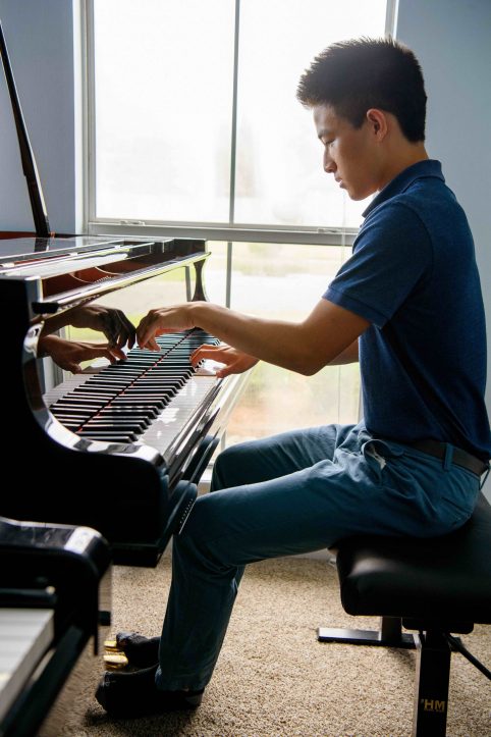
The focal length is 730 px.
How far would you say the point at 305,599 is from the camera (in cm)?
239

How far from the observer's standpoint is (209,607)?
1.51m

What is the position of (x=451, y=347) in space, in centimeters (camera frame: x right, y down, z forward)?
(40, -4, 142)

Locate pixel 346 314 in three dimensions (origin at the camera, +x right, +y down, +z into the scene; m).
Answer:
(0.19, -0.10, 1.36)

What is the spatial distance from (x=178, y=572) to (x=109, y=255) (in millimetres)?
680

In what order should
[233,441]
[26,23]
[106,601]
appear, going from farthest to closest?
[233,441] > [26,23] > [106,601]

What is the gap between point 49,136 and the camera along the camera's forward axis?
8.35 feet

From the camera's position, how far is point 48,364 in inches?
47.1

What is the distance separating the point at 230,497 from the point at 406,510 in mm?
340

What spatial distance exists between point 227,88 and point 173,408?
5.32ft

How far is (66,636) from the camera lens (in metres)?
0.73

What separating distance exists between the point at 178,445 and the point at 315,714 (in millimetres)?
989

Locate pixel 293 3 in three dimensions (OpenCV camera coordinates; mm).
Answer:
(167, -1258, 2518)

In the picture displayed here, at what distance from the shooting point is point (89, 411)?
50.8 inches

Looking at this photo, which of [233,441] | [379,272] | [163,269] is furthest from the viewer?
[233,441]

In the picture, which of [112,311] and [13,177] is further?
[13,177]

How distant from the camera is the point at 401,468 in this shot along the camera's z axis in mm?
1414

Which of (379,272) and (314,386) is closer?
(379,272)

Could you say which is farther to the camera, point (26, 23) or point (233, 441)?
point (233, 441)

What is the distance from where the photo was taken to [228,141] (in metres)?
2.66

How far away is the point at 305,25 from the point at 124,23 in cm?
64

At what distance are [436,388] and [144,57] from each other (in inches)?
71.3

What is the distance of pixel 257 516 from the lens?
1403mm
